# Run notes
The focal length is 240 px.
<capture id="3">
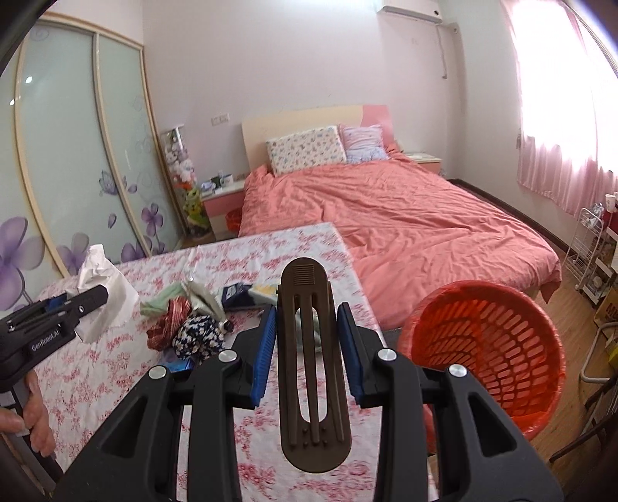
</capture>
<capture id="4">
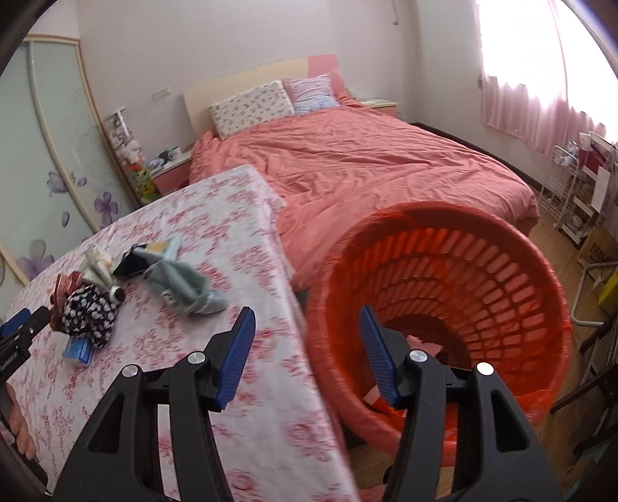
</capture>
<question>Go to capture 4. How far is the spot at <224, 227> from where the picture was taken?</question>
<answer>Maybe 0.30 metres.</answer>
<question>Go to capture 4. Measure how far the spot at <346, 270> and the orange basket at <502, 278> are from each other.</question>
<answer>It's about 0.22 metres.</answer>
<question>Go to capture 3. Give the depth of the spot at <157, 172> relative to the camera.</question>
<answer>1.87 metres from the camera.</answer>
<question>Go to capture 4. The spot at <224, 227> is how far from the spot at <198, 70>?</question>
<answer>About 2.18 metres apart.</answer>
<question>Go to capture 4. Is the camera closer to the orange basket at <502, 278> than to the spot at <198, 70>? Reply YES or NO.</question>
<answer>YES</answer>
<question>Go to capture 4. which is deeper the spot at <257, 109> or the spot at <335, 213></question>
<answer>It's the spot at <257, 109>.</answer>
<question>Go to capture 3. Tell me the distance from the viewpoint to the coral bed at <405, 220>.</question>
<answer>Its depth is about 1.07 metres.</answer>
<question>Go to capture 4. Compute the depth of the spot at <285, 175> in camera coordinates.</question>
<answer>Depth: 0.98 metres.</answer>
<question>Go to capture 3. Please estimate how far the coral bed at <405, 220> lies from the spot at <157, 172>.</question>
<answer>My estimate is 2.17 metres.</answer>
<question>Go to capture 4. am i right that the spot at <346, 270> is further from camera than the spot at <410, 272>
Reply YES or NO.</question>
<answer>NO</answer>
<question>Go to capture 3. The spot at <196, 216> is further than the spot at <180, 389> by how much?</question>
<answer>2.11 metres, approximately.</answer>
